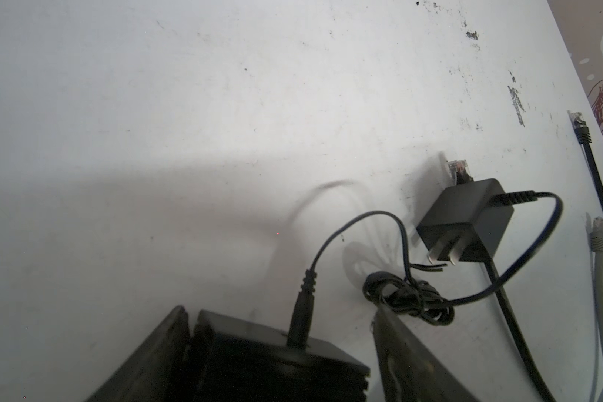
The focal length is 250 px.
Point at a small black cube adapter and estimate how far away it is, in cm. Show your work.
Location: (463, 213)
Edge pixels: (441, 260), (498, 182)
Apparent size = √((498 − 441)² + (260 − 182)²) = 97 px
Physical size ≈ 6.2 cm
Distance from the camera = focal length × physical size / apparent size = 250 × 6.2 / 97 = 16.0 cm
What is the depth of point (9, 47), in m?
0.09
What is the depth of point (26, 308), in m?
0.08
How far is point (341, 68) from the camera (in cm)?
17.0
